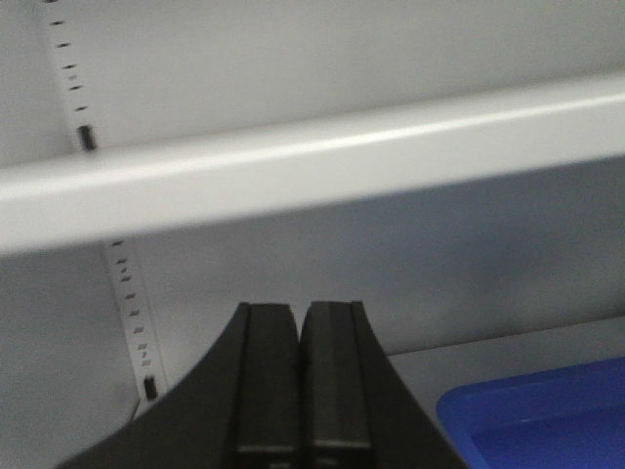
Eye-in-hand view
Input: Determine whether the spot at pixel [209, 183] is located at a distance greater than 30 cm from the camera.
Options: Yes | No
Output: No
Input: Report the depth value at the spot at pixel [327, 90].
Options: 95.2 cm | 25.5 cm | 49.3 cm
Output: 49.3 cm
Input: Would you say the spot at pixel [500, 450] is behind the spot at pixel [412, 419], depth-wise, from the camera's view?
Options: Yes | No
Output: Yes
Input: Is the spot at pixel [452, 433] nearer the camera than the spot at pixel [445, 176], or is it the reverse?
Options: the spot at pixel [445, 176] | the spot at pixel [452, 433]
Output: the spot at pixel [445, 176]
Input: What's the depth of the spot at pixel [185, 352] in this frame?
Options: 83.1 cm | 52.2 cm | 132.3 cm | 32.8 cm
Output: 52.2 cm
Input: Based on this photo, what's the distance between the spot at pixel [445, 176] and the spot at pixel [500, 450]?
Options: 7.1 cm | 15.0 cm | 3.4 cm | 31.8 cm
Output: 31.8 cm
